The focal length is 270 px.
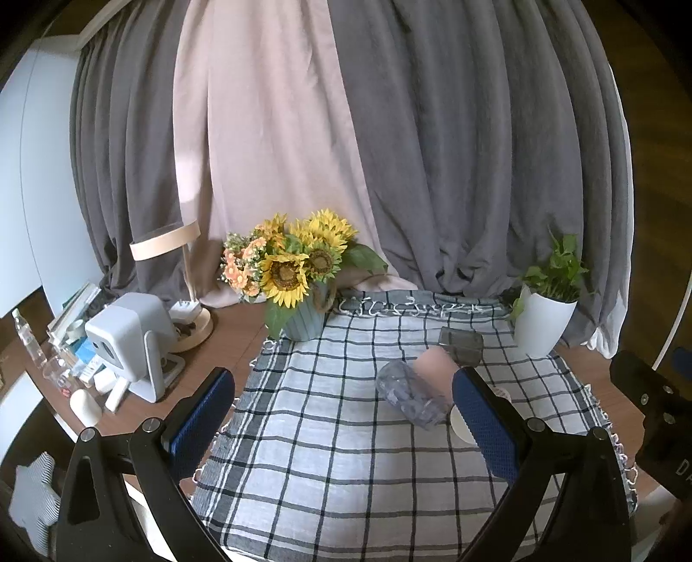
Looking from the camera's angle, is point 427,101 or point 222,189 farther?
point 222,189

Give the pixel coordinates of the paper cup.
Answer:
[461, 426]

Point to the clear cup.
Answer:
(411, 395)

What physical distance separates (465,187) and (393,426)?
1.555ft

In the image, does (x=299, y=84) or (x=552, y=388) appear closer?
(x=552, y=388)

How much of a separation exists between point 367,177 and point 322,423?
1.477 feet

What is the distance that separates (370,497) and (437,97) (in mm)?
660

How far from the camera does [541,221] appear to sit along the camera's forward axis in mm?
431

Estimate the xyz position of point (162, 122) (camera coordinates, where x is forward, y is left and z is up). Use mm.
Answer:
(463, 480, 443)

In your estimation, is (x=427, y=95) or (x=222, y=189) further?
(x=222, y=189)

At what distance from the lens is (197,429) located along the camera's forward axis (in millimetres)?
67

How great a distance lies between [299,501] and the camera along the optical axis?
239 millimetres

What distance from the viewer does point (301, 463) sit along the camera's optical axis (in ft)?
0.956

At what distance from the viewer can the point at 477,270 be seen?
542 mm

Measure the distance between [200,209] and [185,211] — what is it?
4.3 cm

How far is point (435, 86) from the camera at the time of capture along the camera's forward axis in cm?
37.6

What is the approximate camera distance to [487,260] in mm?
535

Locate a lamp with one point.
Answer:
[186, 276]

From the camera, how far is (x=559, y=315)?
0.352 metres

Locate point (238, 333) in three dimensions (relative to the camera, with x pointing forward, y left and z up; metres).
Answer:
(0.574, 0.246, -0.100)
